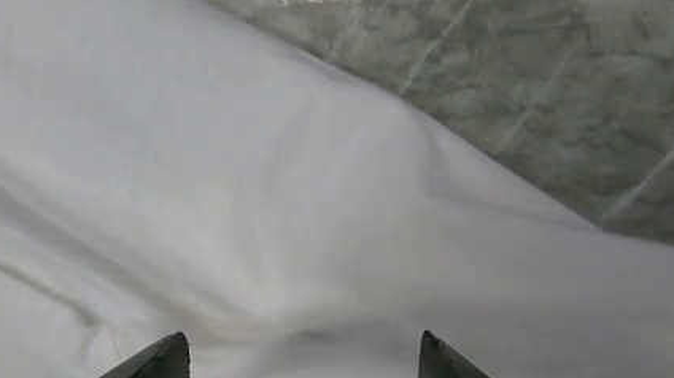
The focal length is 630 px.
Relative to the jaws, the side-to-side position of the white cloth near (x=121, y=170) is 6.3 cm to the left.
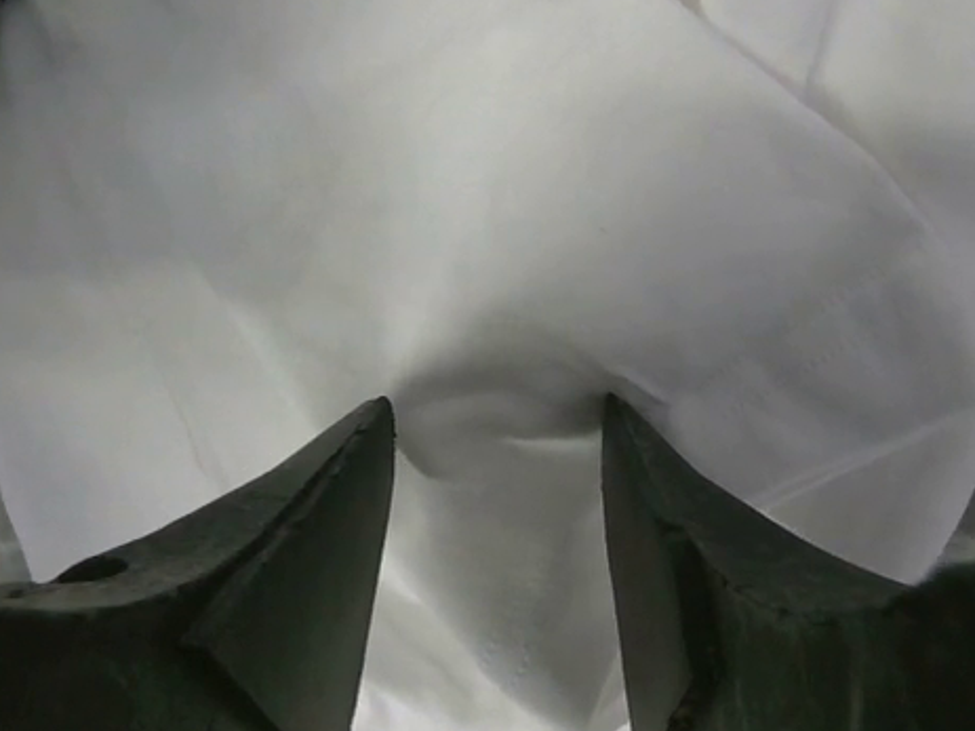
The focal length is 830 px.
Relative to the jaws, the side-to-side position of the white cloth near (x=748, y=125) is 3.6 cm to the right.
